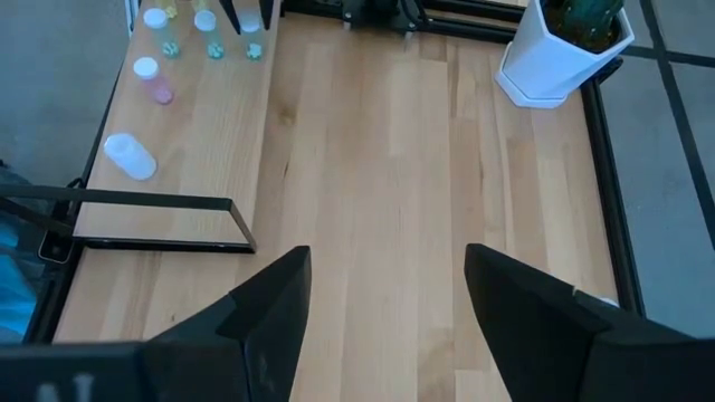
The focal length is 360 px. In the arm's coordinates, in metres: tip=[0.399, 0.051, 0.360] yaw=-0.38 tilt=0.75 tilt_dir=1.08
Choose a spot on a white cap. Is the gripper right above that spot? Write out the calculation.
White cap: pixel (145, 65)
Going straight down, the gripper lands at: (335, 324)
Error right in the image ≈ -0.234 m
Error up in the image ≈ 0.278 m
Image right, in the arm's axes = (cos(yaw), sin(yaw)) = (cos(-0.38), sin(-0.38)) = (0.929, -0.371)
Image up, in the arm's axes = (-sin(yaw), cos(yaw)) = (0.371, 0.929)
Move = error right * image right + error up * image up = -0.234 * (0.929, -0.371) + 0.278 * (0.371, 0.929) = (-0.114, 0.345) m
Target = tip + move = (0.399, 0.051) + (-0.114, 0.345) = (0.285, 0.396) m
Distance to move = sqrt((-0.114)^2 + 0.345^2) = 0.363 m
Lined up (within 0.02 m)? 0.363 >= 0.02, so no
